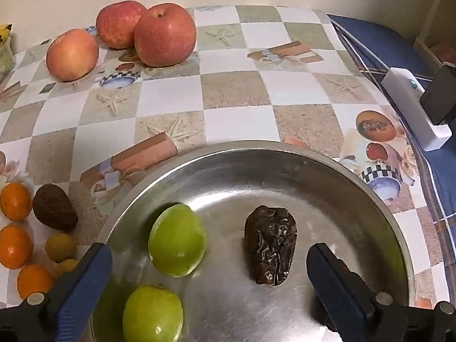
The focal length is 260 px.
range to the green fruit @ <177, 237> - 159 mm
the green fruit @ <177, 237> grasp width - 43 mm
